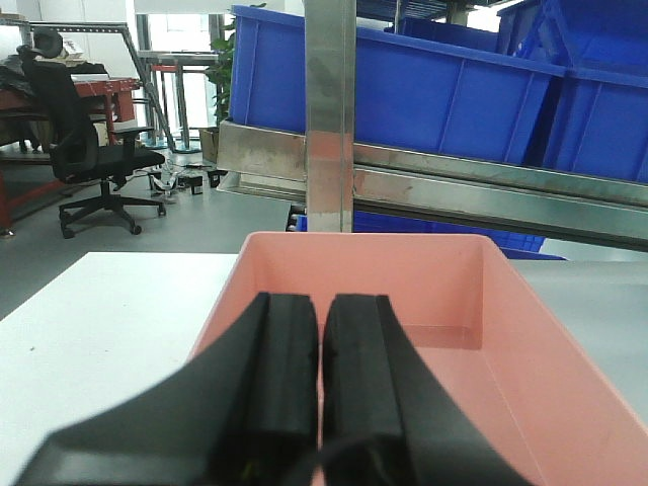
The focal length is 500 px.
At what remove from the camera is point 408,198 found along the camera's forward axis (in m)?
0.720

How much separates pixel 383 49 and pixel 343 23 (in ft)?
0.308

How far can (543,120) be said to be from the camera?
755 millimetres

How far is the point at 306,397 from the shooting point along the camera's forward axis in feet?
0.264

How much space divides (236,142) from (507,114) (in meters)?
0.391

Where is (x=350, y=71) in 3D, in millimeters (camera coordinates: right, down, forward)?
(49, -191, 644)

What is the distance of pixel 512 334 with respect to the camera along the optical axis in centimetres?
41.3

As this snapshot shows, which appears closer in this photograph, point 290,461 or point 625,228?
point 290,461

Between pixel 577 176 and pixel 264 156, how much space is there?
1.474ft

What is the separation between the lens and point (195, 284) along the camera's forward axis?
2.038 ft

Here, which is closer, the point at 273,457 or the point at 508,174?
the point at 273,457

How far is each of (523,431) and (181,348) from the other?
0.307 meters

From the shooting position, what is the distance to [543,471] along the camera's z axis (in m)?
0.345

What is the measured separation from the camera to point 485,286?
0.482 meters

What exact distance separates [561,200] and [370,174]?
0.911 feet

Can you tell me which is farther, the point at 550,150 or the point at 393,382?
the point at 550,150

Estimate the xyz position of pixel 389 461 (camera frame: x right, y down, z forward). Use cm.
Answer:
(1.0, 3.2, 6.7)

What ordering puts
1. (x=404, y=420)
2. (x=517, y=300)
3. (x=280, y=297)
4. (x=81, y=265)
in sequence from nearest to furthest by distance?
(x=404, y=420) → (x=280, y=297) → (x=517, y=300) → (x=81, y=265)

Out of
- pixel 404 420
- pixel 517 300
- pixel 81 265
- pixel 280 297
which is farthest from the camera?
pixel 81 265

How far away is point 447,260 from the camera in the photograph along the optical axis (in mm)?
492

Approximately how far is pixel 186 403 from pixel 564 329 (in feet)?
1.093

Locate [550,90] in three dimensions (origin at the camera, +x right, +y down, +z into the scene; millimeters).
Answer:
(350, -192, 747)

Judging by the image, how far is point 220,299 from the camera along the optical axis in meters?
0.354
